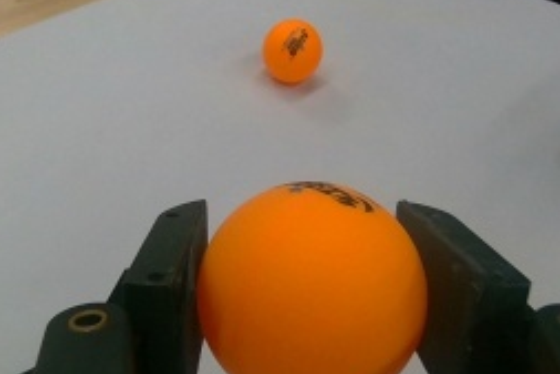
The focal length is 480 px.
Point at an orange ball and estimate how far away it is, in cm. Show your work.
Pixel: (293, 49)
Edge pixels: (270, 73), (313, 29)
Apparent size = √((313 - 270)² + (73 - 29)²) = 62 px
Actual size ≈ 3.9 cm
Depth = focal length · actual size / apparent size = 480 · 3.9 / 62 = 30.2 cm
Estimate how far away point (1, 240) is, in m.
0.240
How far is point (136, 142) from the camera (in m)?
0.288
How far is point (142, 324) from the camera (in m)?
0.076
